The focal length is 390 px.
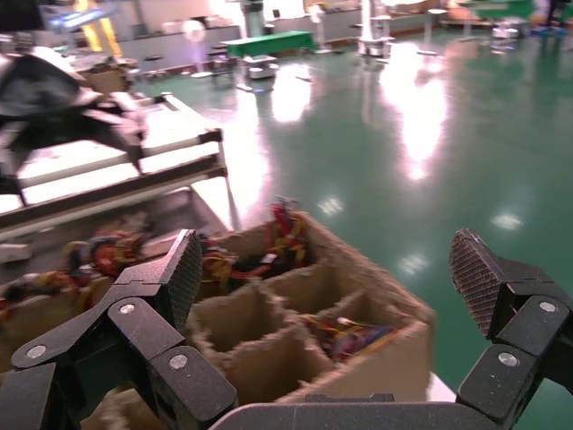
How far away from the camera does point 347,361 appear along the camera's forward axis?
1.085 feet

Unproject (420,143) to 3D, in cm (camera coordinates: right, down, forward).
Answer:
(106.4, -56.5, 307.1)

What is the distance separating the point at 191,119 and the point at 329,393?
111.6 centimetres

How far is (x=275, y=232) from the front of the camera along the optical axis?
0.536 m

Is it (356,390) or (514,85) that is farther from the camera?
(514,85)

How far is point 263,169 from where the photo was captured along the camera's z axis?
294.0 cm

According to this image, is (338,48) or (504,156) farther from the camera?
(338,48)

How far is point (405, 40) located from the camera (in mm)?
6700

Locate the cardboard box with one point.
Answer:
[320,313]

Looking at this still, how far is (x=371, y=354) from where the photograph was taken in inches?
13.12

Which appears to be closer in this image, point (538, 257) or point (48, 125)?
point (48, 125)

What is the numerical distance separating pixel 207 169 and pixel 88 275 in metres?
0.731

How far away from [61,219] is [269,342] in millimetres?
851

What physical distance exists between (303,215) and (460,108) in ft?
11.983

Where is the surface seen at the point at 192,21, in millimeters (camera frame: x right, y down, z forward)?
(-1343, -2781, 5675)

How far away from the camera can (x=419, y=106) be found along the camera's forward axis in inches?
151.06

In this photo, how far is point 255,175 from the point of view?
9.501 ft

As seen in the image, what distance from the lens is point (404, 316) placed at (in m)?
0.388
